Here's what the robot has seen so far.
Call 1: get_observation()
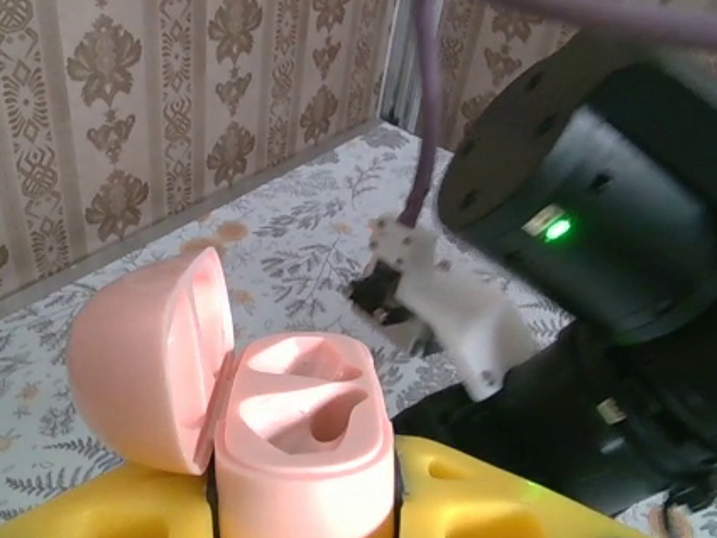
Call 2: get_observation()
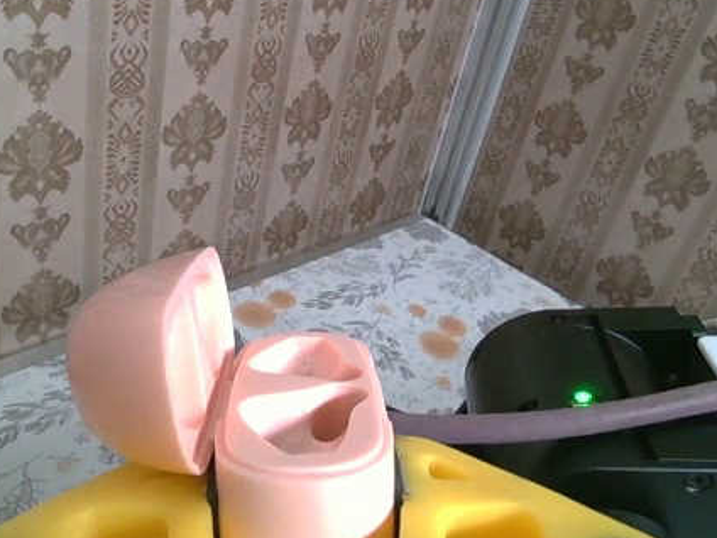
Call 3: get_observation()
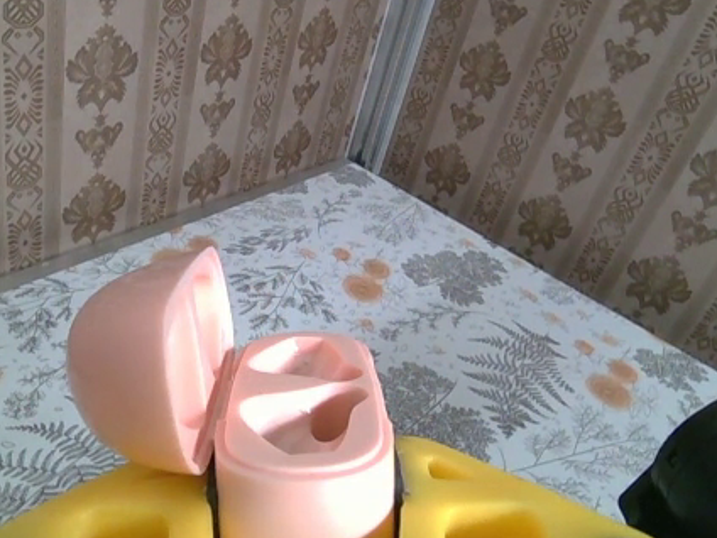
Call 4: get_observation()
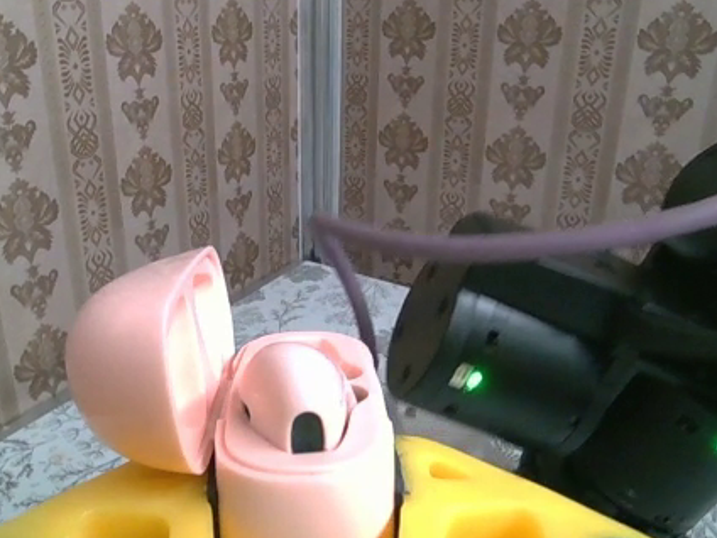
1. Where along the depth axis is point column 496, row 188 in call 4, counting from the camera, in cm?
78.6
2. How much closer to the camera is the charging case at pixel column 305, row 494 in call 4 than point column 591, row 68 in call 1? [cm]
9.4
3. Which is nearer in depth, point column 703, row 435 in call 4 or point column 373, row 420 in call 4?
point column 373, row 420 in call 4
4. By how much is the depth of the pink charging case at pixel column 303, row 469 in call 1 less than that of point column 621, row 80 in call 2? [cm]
68.7
